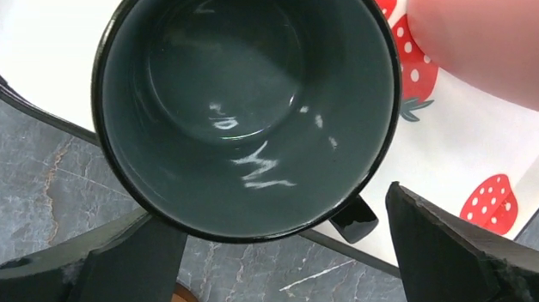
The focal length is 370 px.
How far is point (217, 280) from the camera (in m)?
0.238
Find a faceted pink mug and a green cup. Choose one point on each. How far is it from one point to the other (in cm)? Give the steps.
Faceted pink mug: at (533, 15), depth ≈ 11.5 cm
Green cup: at (247, 81), depth ≈ 16.6 cm
Difference in the image plane ≈ 9.6 cm
Depth difference = 16.6 − 11.5 = 5.1 cm
Straight-line distance = √(difference in the image plane² + depth difference²) = √(9.6² + 5.1²) = 10.9 cm
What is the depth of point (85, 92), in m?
0.169
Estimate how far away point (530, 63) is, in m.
0.125
